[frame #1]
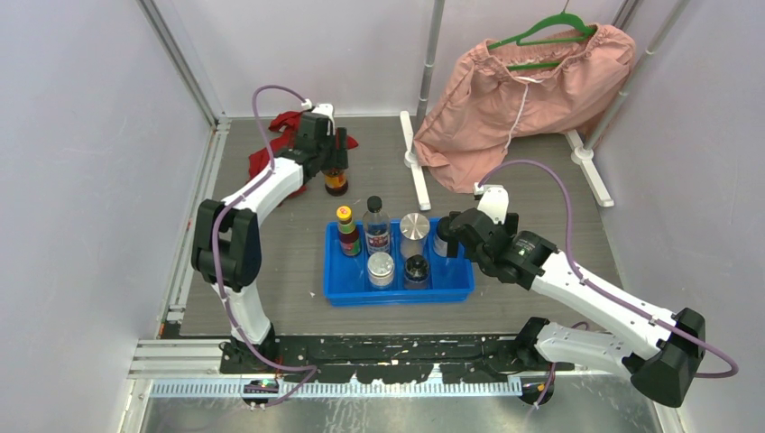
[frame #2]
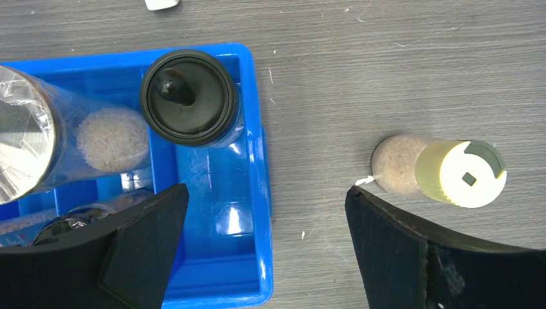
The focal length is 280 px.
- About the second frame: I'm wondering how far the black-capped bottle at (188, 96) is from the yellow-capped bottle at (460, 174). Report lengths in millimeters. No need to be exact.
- ~184 millimeters
